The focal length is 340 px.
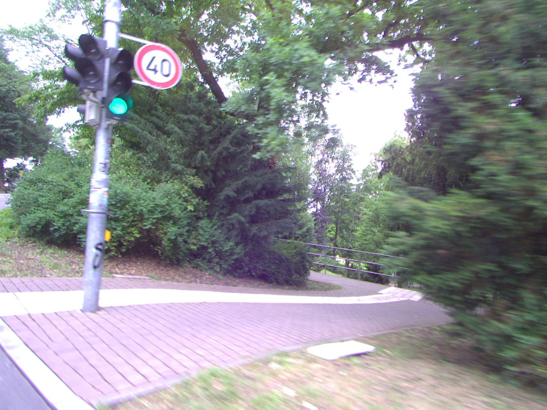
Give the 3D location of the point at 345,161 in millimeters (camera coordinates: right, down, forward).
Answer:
(10102, -5847, 47014)

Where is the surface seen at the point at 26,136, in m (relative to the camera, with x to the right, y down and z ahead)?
(-27.55, -7.30, 39.63)

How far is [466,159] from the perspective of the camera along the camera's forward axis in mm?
3819

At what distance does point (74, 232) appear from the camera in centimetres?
744

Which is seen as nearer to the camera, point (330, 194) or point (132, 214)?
point (132, 214)

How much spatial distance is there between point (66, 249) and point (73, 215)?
80 centimetres

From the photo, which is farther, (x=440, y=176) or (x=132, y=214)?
(x=440, y=176)

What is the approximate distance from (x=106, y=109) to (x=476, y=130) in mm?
4094

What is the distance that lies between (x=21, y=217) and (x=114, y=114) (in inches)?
195

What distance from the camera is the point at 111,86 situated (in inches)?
169

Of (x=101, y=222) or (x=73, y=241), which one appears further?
(x=73, y=241)

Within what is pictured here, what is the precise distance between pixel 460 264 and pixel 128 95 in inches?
176

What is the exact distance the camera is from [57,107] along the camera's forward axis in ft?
50.5

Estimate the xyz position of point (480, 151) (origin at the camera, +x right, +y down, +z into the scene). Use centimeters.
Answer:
(195, -49, 308)

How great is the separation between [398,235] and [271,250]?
7.38m

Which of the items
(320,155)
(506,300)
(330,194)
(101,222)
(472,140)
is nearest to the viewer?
(472,140)

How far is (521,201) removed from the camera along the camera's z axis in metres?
2.74

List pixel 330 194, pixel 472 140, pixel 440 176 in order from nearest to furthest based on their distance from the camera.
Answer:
pixel 472 140 → pixel 440 176 → pixel 330 194

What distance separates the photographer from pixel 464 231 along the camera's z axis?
300cm

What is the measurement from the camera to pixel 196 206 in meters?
9.21

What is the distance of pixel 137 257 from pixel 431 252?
674cm

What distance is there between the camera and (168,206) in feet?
26.9

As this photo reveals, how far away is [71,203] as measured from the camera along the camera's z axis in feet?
23.8
